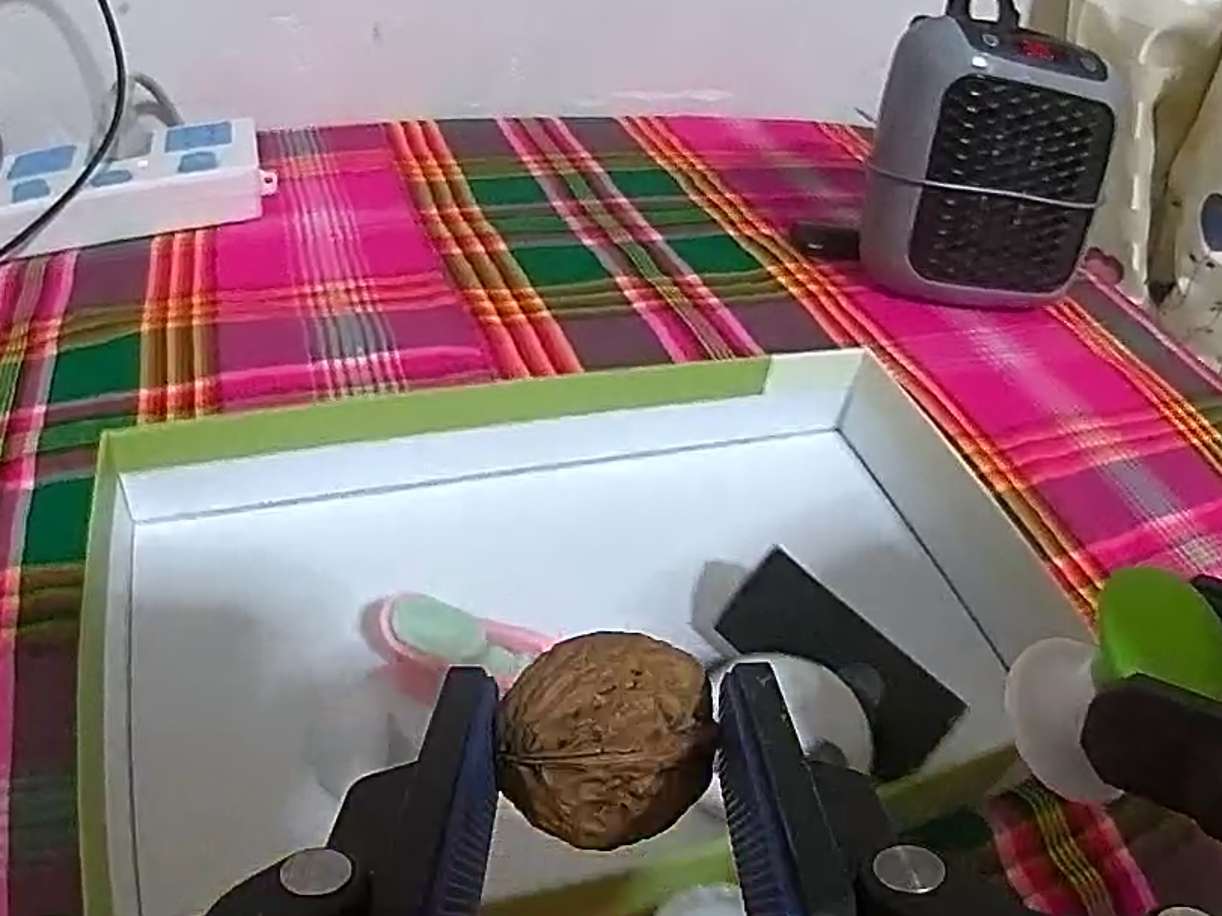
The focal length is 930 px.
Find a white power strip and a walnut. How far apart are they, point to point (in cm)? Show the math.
White power strip: pixel (21, 198), depth ~ 35.1 cm
Walnut: pixel (603, 740), depth ~ 10.8 cm
Gap across the image ~ 30.7 cm
Depth gap = 35.1 - 10.8 = 24.3 cm
Distance = sqrt(gap across the image**2 + depth gap**2) = sqrt(30.7**2 + 24.3**2) = 39.2 cm
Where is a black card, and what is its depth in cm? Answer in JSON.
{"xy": [834, 642], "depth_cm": 22.2}
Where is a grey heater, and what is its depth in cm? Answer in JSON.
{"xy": [999, 149], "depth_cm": 35.8}
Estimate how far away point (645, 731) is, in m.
0.109
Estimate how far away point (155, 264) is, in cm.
36.3
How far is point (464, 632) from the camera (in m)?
0.212
